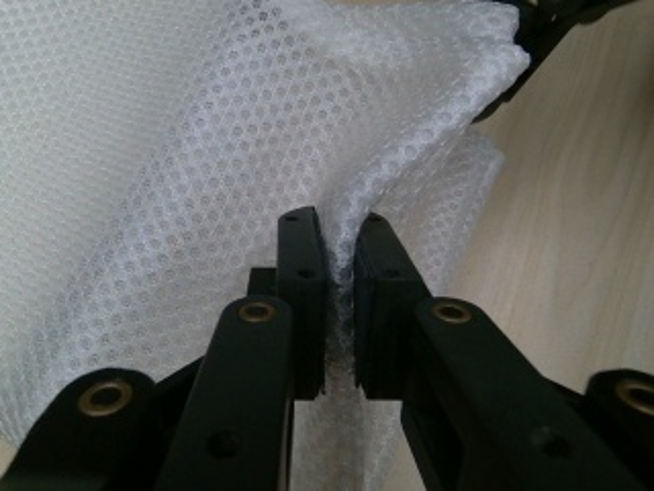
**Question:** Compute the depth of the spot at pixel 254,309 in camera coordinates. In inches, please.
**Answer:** About 2.9 inches.

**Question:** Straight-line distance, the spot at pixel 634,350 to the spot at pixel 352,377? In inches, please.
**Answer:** About 4.3 inches.

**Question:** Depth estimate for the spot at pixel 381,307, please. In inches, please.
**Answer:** About 3.1 inches.

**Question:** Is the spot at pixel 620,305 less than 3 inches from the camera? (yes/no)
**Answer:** No.

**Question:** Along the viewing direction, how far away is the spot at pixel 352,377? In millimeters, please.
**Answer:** About 95 millimeters.

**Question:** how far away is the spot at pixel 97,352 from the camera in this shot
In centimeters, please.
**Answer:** About 10.5 centimeters.

